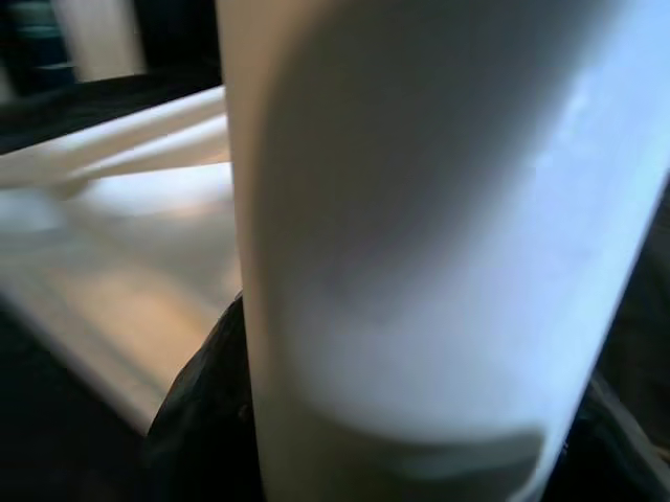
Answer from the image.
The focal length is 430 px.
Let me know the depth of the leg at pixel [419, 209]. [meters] about 0.047 m
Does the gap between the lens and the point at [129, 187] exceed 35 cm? no
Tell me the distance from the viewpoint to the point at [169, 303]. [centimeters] about 19.9 cm
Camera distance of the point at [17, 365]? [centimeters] about 16.3 cm
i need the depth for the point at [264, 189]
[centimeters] about 5.3 cm
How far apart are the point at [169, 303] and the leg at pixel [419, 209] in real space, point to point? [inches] about 7.0 in
